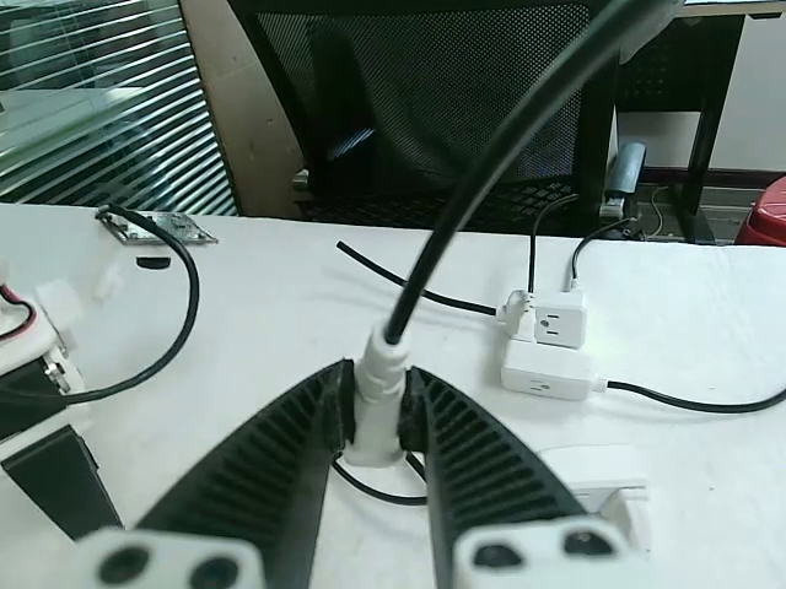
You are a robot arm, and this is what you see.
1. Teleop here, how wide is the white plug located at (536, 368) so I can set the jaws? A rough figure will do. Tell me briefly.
For the white plug located at (536, 368), the width is 3 centimetres.
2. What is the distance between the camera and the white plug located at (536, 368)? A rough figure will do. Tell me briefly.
Along the camera's viewing axis, the white plug located at (536, 368) is 30 centimetres out.
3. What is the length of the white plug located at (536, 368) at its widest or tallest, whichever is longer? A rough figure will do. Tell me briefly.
The estimated length of the white plug located at (536, 368) is 5 centimetres.
